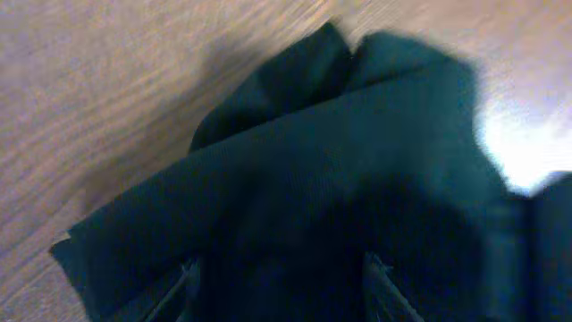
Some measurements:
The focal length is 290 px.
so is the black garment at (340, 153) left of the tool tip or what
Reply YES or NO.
NO.

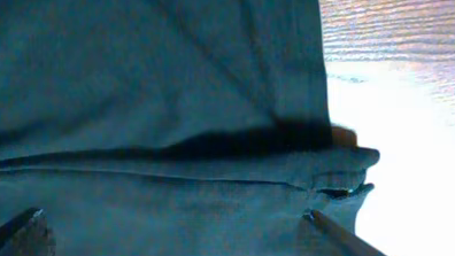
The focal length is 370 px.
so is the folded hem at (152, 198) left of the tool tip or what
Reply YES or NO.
YES.

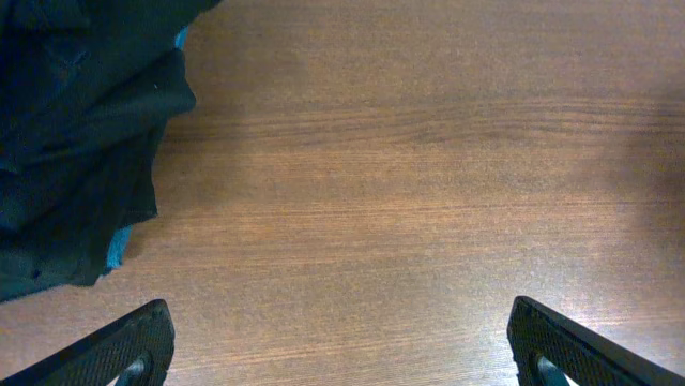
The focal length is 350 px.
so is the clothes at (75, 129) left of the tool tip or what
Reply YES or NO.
YES.

